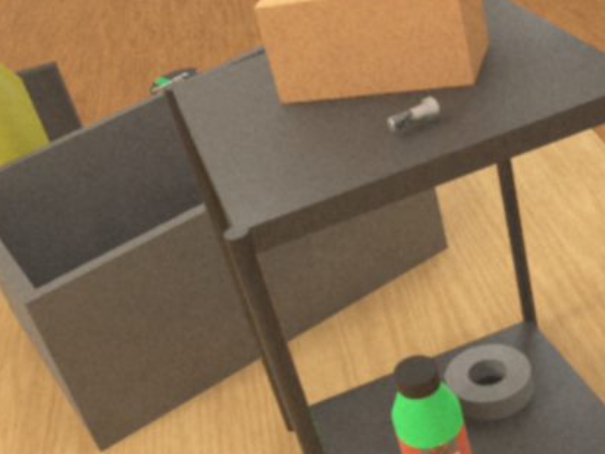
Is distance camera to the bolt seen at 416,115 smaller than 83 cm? yes
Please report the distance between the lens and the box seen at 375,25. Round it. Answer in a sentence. The camera's distance to the box seen at 375,25 comes out to 54 cm.
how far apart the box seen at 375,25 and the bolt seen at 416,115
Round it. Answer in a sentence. Taking depth into account, the box seen at 375,25 and the bolt seen at 416,115 are 6 cm apart.
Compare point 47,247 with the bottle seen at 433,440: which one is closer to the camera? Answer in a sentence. Comparing how far point 47,247 and the bottle seen at 433,440 are from the camera, the nearer is the bottle seen at 433,440.
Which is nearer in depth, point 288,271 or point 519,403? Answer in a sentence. Weighing point 288,271 against point 519,403 for camera distance, the nearer is point 519,403.
